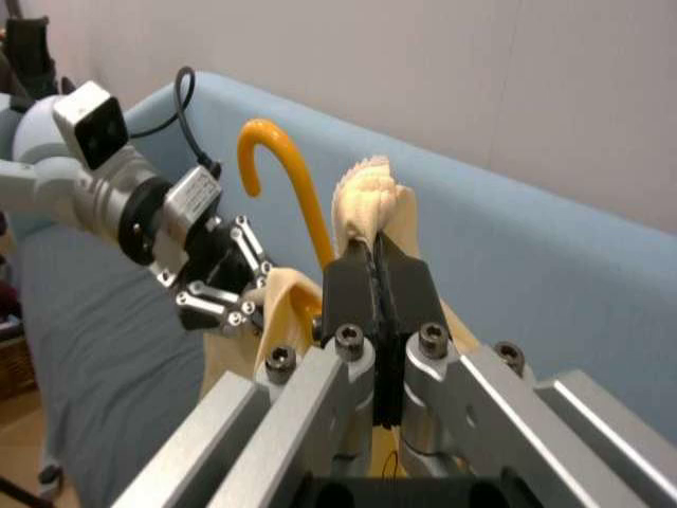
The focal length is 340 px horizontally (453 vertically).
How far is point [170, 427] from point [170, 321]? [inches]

9.9 inches.

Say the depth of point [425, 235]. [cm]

69.9 centimeters.

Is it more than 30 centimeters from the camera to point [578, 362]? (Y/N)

Y.

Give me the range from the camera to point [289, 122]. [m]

0.914 meters.

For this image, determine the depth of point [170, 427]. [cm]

65.5 centimeters.

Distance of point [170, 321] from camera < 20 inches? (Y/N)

N.

